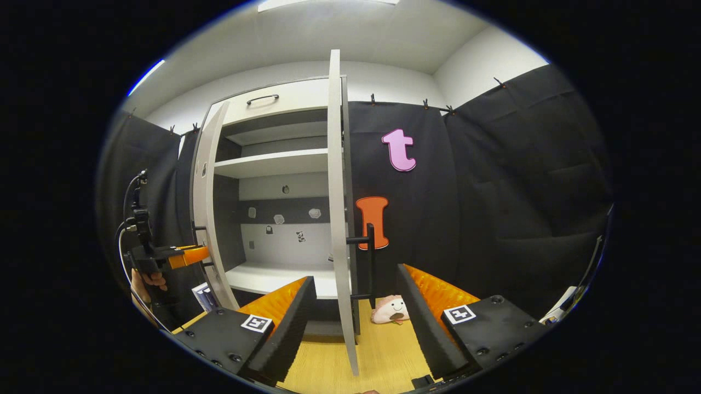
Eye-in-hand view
**Question:** distance camera the spot at 308,119
[A] 47 cm
[B] 231 cm
[C] 136 cm
[D] 80 cm
**Answer:** [A]

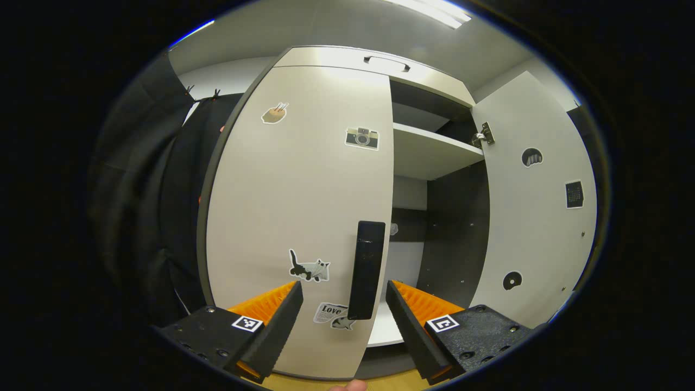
**Question:** distance camera the spot at 273,212
[A] 40 cm
[B] 20 cm
**Answer:** [B]

